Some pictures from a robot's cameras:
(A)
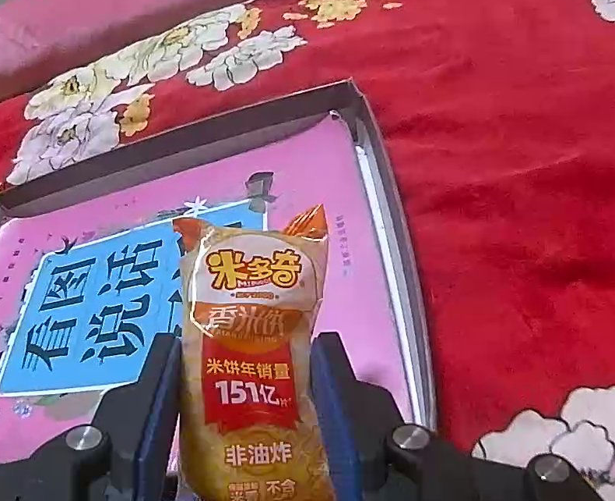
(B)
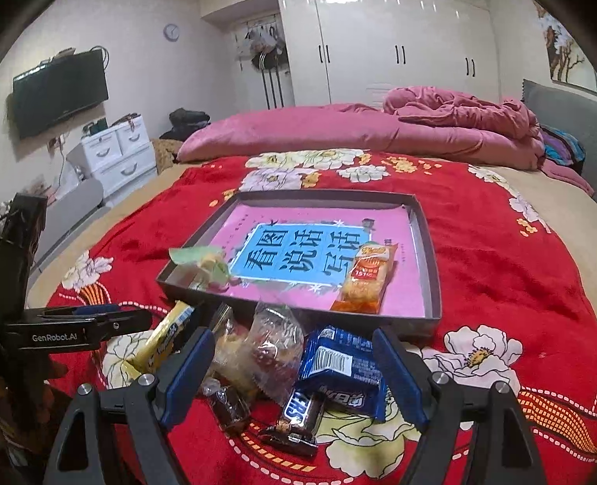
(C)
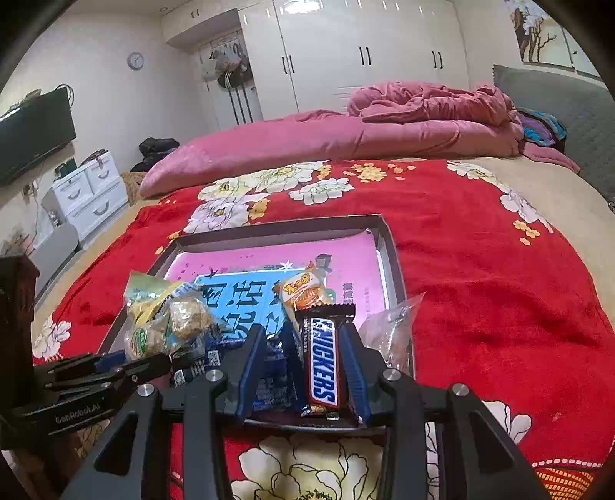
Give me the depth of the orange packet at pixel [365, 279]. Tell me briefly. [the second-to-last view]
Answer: 21.5 cm, roughly.
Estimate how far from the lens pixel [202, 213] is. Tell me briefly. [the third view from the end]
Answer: Maybe 28.5 cm.
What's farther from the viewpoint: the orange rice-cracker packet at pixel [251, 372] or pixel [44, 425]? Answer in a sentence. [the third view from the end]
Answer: That would be pixel [44, 425].
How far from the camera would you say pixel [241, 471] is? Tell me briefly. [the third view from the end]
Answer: 10.3 cm.
